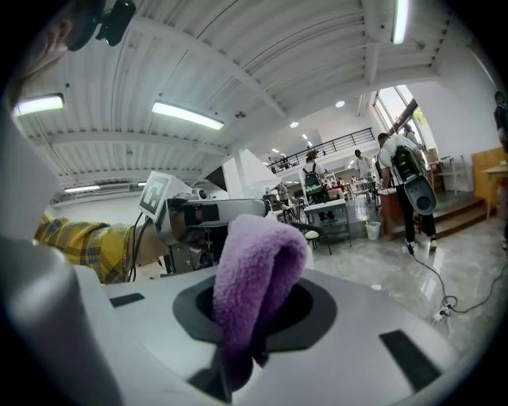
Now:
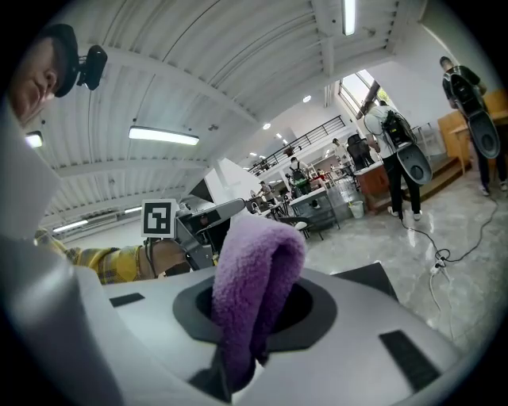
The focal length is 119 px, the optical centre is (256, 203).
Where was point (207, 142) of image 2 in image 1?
[232, 129]
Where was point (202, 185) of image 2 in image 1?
[218, 172]
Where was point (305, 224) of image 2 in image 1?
[316, 234]
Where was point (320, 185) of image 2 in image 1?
[338, 196]
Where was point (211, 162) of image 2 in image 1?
[232, 151]
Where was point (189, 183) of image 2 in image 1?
[206, 168]
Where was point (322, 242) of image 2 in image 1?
[330, 256]
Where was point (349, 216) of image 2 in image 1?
[363, 235]
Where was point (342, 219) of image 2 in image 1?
[355, 237]
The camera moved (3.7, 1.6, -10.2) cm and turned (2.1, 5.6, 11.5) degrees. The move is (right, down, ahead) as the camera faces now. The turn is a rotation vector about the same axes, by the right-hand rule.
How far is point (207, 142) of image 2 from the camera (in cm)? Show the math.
In image 1: (232, 129)
Lens distortion: too large to triangulate
Depth ≈ 267.3 cm
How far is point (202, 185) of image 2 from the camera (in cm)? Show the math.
In image 1: (218, 172)
Lens distortion: small
Corrected for the turn = (218, 172) rotated by (-2.1, -5.6, -11.5) degrees = (200, 185)
Parallax in x = 200 - 202 = -2 px, too small to triangulate
Depth ≈ 452.5 cm
